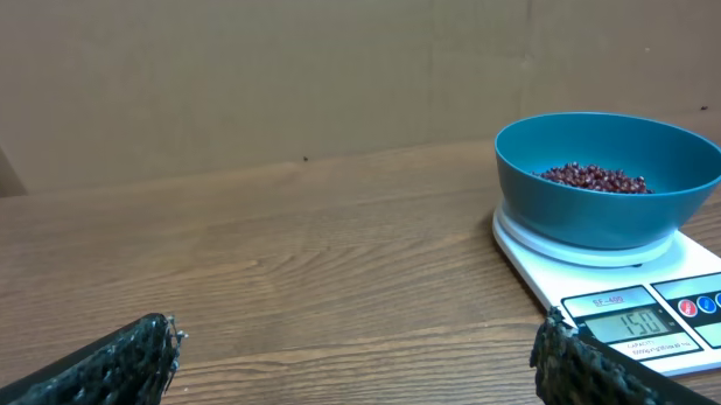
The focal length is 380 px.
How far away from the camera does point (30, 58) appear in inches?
20.02

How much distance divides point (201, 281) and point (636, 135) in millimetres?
448

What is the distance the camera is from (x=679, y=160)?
0.33 m

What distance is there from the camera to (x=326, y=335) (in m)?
0.30

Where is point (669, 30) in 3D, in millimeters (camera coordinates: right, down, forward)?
(470, -261, 574)

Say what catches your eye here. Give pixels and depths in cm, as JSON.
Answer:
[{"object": "deep blue bowl", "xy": [615, 218], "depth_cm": 26.9}]

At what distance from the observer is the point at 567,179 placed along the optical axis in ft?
1.22

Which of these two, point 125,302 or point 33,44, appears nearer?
point 125,302

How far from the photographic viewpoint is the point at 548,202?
0.29 meters

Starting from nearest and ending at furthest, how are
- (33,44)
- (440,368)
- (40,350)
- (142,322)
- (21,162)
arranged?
(142,322) → (440,368) → (40,350) → (33,44) → (21,162)

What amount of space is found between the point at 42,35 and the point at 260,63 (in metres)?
0.28

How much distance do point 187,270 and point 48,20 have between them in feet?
1.30

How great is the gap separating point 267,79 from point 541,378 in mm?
541

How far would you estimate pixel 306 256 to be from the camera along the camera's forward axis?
0.40 metres

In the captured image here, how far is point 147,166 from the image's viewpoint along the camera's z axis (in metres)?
0.60

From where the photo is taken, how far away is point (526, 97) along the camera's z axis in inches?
23.78

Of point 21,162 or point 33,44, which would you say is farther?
point 21,162

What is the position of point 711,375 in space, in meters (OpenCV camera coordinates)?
(0.228, 0.112, 0.246)
